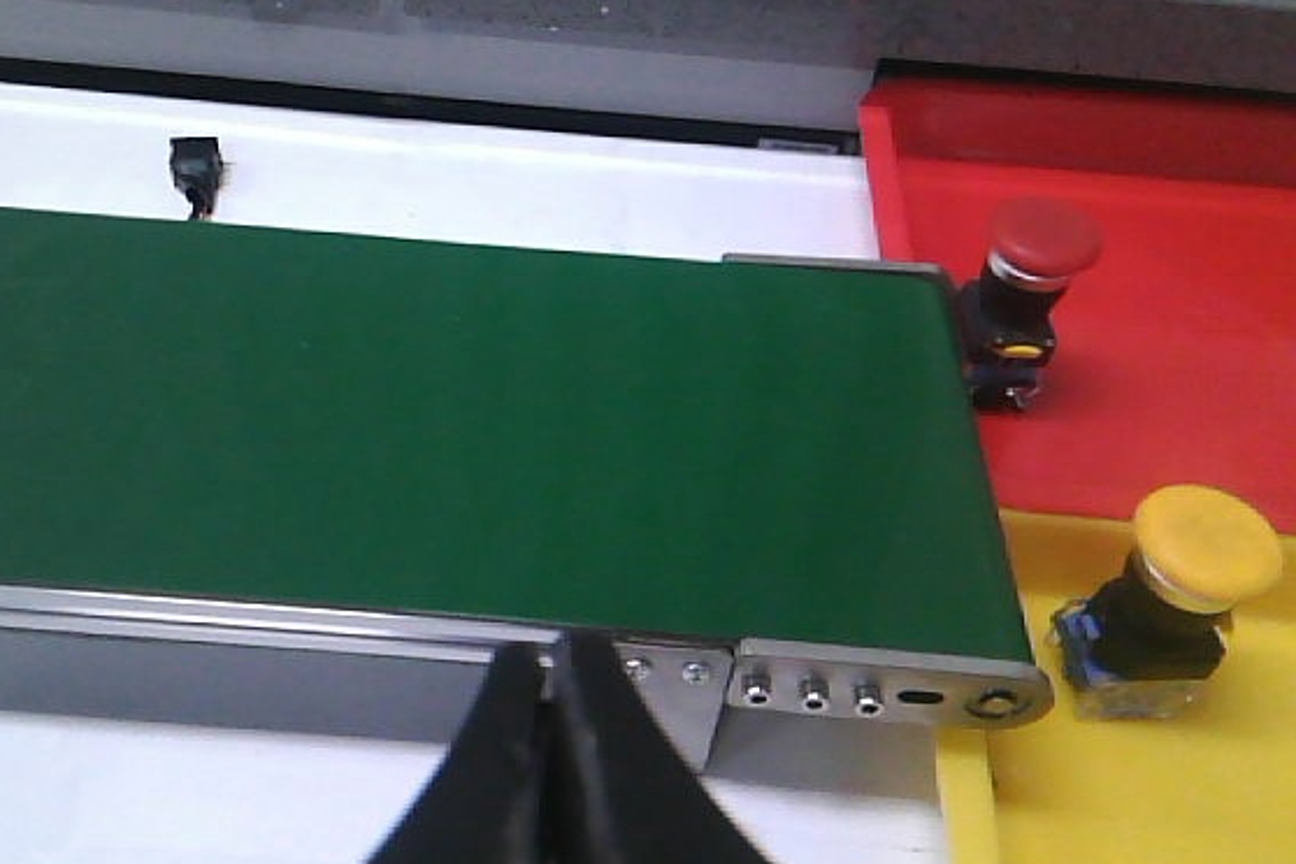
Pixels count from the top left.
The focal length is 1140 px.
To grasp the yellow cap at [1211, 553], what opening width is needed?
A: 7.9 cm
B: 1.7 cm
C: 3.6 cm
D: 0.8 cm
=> C
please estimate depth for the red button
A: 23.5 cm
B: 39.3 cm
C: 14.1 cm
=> B
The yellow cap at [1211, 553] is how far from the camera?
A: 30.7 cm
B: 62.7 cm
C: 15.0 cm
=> A
